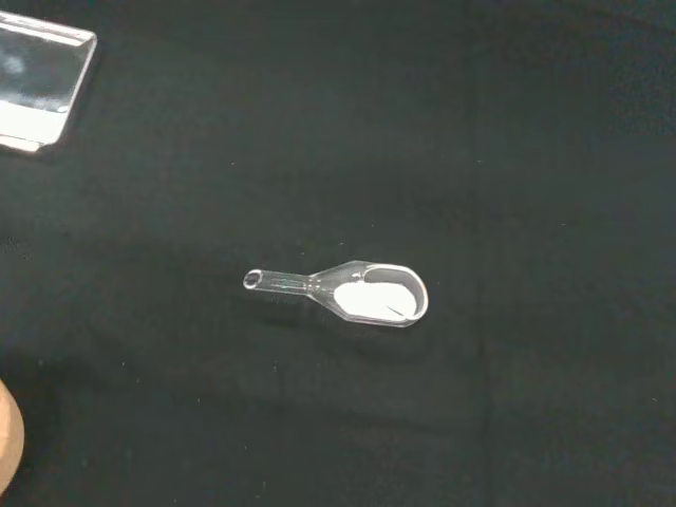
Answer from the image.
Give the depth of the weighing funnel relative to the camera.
0.374 metres

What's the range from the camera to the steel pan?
I can't spot any steel pan.

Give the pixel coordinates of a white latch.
This photo doesn't show any white latch.

